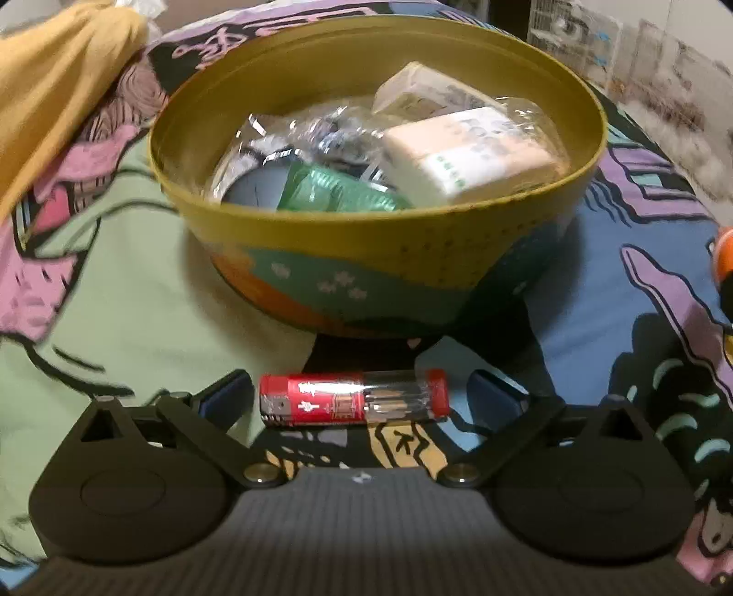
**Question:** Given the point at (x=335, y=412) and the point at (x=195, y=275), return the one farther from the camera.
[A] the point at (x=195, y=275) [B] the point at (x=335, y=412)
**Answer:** [A]

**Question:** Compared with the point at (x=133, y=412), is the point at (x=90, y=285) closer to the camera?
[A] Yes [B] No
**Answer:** [B]

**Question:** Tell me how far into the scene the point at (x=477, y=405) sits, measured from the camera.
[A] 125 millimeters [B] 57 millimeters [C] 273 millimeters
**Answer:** [A]

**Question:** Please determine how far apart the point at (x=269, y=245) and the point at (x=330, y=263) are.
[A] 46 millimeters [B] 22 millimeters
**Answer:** [B]

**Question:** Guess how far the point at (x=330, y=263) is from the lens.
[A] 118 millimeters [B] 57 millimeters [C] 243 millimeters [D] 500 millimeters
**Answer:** [A]

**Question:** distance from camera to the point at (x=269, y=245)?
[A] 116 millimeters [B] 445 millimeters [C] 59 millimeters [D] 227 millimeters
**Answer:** [A]

